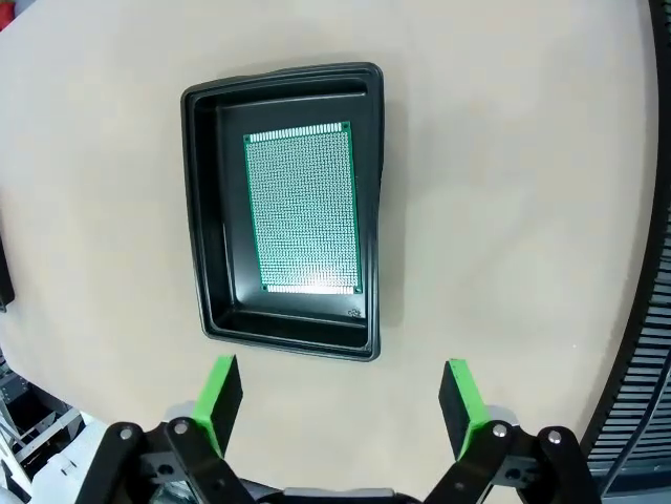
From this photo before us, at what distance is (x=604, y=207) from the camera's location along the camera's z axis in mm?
207

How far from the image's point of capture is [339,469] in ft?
1.09

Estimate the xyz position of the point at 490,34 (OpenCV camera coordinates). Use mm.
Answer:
(100, -147, 197)

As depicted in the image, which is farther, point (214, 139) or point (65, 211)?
point (65, 211)

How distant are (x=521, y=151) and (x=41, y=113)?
0.49 metres

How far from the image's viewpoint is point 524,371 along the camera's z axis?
0.26 meters

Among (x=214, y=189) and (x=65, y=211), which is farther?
(x=65, y=211)

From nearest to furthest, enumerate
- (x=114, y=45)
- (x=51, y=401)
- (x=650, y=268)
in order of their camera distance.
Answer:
(x=650, y=268) < (x=114, y=45) < (x=51, y=401)

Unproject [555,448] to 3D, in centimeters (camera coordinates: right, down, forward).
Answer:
(5.7, 4.9, 7.8)

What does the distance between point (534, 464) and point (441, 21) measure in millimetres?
244

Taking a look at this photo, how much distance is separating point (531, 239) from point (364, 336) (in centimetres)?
13.3

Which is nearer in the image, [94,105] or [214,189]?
[214,189]

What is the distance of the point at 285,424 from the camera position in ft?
1.09

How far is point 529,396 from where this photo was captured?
259 mm

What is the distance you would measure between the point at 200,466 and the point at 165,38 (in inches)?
12.50

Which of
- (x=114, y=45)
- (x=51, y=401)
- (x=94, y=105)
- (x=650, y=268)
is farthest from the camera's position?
(x=51, y=401)

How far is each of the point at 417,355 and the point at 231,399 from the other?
187mm

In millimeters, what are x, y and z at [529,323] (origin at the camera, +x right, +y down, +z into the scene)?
(140, 45, 244)

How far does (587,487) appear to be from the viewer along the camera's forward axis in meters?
0.06

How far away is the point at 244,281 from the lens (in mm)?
293

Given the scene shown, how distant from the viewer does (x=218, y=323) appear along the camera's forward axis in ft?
0.93

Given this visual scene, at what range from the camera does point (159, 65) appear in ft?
0.86

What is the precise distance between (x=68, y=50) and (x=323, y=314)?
15.24 inches
